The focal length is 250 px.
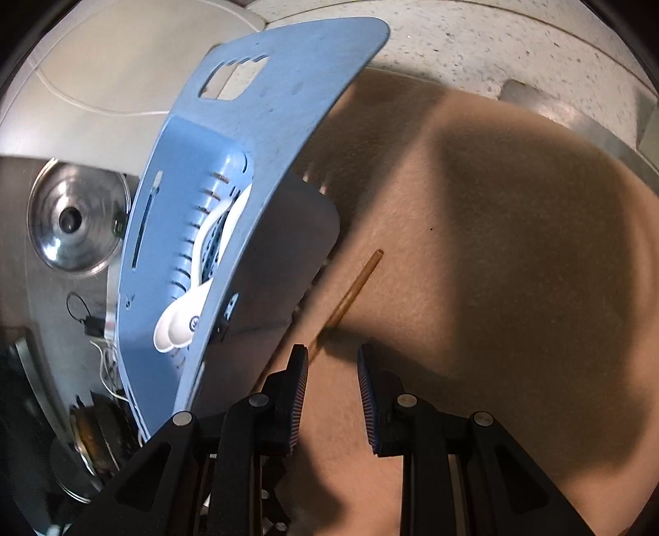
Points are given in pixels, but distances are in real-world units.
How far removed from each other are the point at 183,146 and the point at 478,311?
232mm

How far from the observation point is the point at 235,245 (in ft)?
0.24

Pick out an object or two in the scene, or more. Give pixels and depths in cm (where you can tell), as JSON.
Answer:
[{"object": "metal pot lid", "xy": [74, 219]}, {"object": "chopstick", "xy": [350, 293], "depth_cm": 12.3}, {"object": "basket", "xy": [264, 124], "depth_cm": 6.9}]

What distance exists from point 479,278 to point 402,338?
0.04 meters

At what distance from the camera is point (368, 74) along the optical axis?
12.4 cm

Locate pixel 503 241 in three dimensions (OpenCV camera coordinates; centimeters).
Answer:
(6.6, -1.7, 7.9)

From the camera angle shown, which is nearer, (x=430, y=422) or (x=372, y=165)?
(x=430, y=422)

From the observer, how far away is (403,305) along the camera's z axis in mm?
106

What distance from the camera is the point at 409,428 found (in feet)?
0.21

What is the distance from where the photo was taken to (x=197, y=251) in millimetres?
184

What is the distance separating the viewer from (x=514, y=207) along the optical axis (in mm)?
76

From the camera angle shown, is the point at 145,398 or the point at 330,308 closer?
the point at 330,308

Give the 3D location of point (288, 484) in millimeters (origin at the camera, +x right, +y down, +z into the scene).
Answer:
(-30, 147, 143)

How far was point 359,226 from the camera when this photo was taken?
12.4 centimetres

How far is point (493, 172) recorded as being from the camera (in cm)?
8.1

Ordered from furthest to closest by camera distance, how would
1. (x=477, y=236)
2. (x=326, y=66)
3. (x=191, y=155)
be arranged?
(x=191, y=155) > (x=477, y=236) > (x=326, y=66)

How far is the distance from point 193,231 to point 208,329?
0.550 ft

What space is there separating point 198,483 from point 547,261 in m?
0.14
